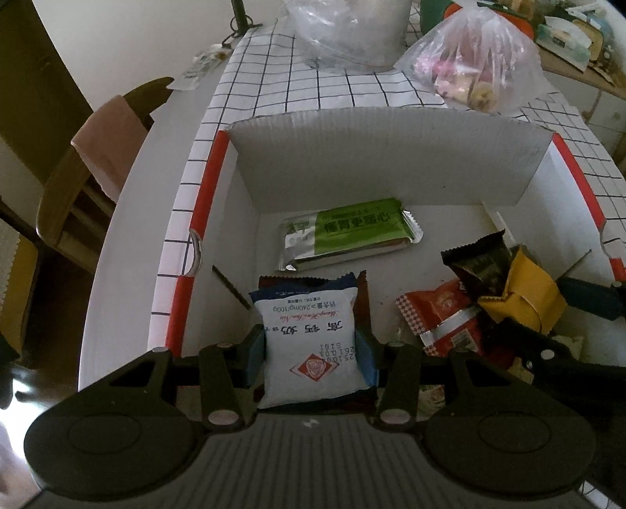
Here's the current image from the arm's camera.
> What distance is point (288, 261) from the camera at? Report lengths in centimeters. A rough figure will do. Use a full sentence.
The range from the camera to point (288, 261) is 24 centimetres.
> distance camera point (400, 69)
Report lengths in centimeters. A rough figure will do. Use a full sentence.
The camera sees point (400, 69) at a depth of 38 centimetres.
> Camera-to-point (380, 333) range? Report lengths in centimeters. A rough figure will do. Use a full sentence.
The depth of point (380, 333) is 21 centimetres.
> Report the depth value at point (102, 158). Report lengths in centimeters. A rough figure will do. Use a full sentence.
The distance from the camera to point (102, 158) comes out to 47 centimetres.
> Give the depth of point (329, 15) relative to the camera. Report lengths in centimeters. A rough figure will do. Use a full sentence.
The image puts point (329, 15) at a depth of 32 centimetres.
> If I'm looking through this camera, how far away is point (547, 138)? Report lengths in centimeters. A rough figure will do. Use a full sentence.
The distance between the lens and point (547, 138) is 17 centimetres.
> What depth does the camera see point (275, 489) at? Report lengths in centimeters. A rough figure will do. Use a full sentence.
The distance from the camera to point (275, 489) is 4 centimetres.
